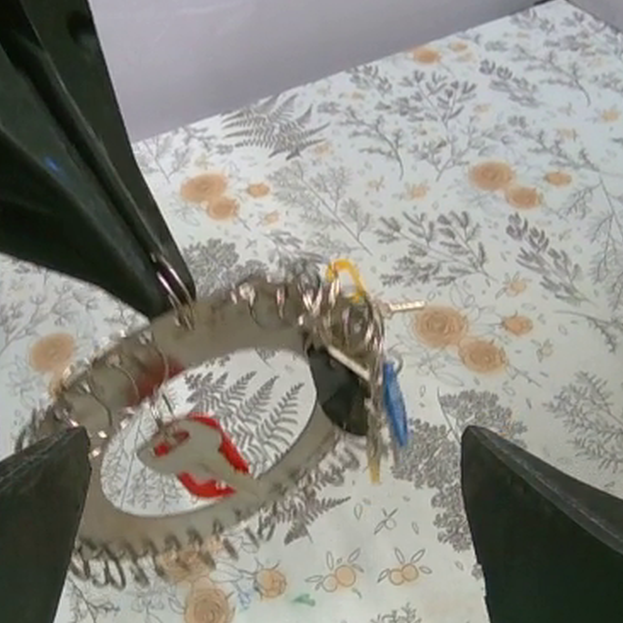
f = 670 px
- I want a half-size crop that excludes the red tag near (211, 487). Which half do I discard, left or right?
- Left
- Would the red tag near (211, 487) sit on the left once the photo is rotated through 180 degrees?
- No
- Suppose the red tag near (211, 487) and the yellow tag near (336, 266) traded spots. Would the red tag near (211, 487) then be nearer the camera than the yellow tag near (336, 266)?
- No
- With a dark bar growing down from the image's top, would the yellow tag near (336, 266) stay uncovered longer than the red tag near (211, 487)?
- No
- If the items were listed from top to bottom as they appear in the image, would the red tag near (211, 487) come after the yellow tag near (336, 266)?
- Yes
- To get closer to the yellow tag near (336, 266), which way should the gripper slide sideways in the camera's view, left or right?
- Right
